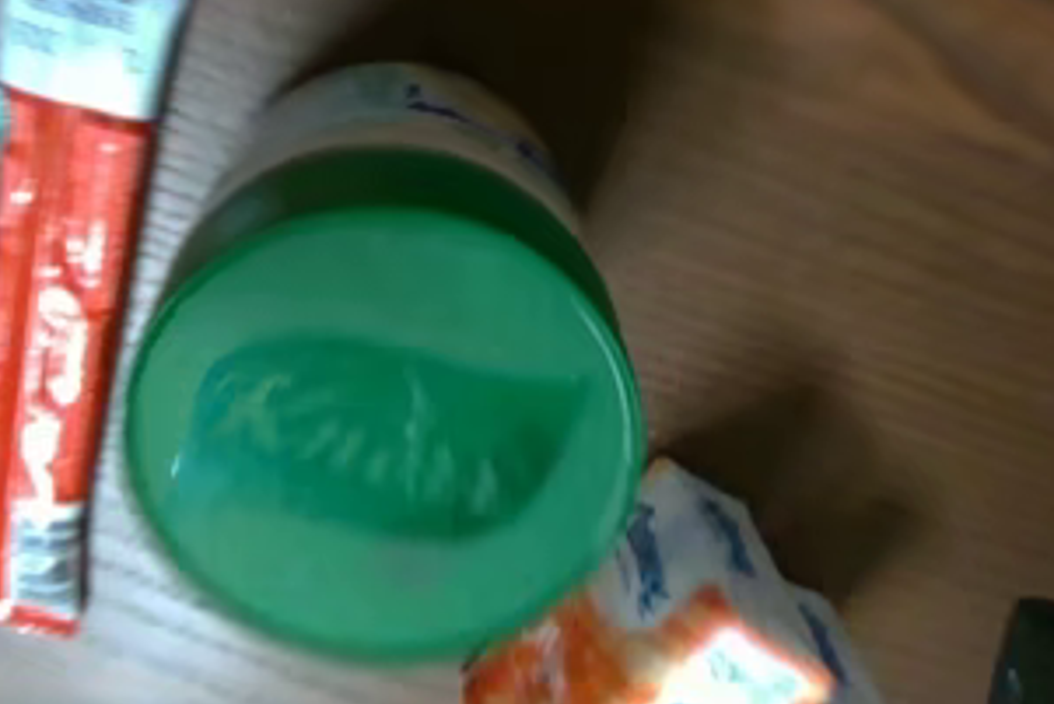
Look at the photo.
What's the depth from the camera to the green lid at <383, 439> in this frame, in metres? It's about 0.14 metres away.
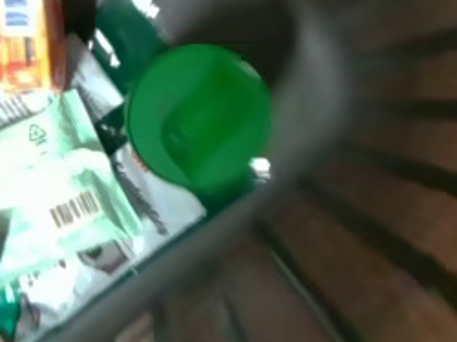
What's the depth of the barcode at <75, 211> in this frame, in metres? It's about 0.33 metres away.
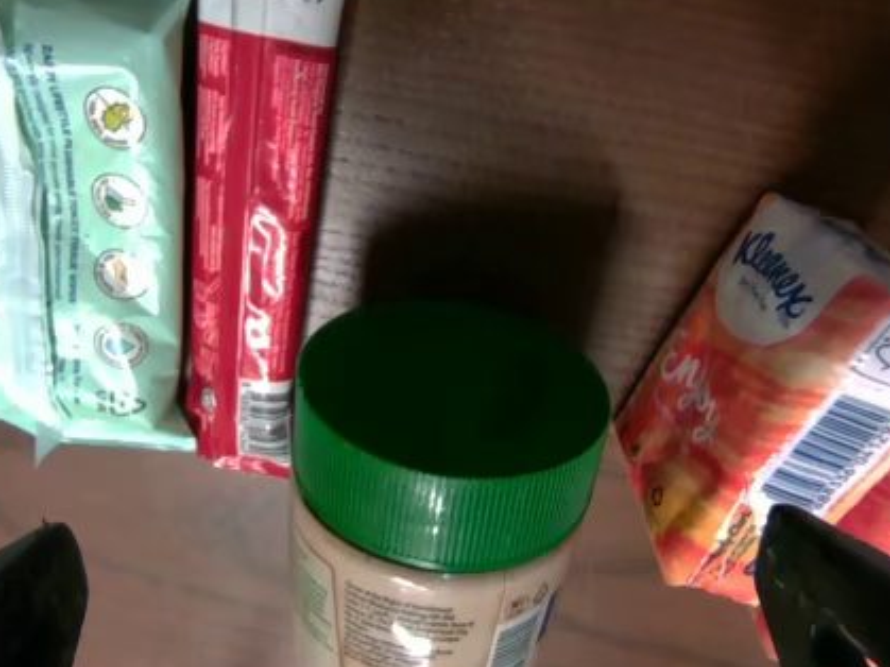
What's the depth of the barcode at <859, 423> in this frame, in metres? It's about 0.12 metres away.
